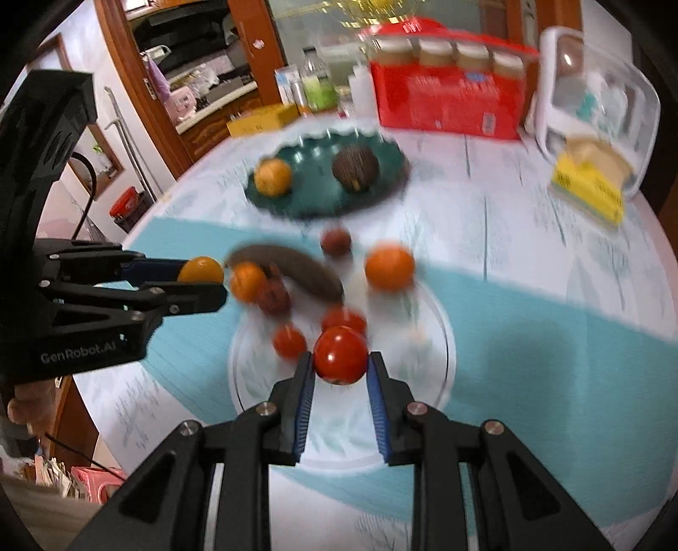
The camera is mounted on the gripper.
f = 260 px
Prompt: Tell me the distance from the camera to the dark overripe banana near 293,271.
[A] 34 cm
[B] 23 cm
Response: [B] 23 cm

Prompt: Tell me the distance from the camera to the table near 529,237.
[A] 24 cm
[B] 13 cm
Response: [A] 24 cm

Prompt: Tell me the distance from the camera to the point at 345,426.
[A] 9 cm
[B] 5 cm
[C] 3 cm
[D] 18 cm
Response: [D] 18 cm

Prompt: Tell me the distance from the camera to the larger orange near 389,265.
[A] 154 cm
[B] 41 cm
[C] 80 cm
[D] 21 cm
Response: [D] 21 cm

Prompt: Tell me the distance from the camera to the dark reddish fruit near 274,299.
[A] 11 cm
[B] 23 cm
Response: [B] 23 cm

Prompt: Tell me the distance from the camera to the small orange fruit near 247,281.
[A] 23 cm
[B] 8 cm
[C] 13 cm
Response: [A] 23 cm

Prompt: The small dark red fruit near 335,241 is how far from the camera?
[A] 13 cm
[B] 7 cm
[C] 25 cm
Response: [C] 25 cm

